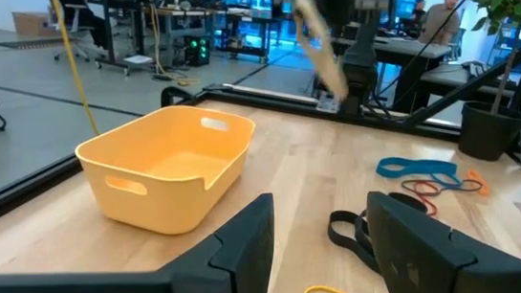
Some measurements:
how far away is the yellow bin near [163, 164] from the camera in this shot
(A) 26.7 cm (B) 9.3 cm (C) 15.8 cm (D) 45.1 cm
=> D
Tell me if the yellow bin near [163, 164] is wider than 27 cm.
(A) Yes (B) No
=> B
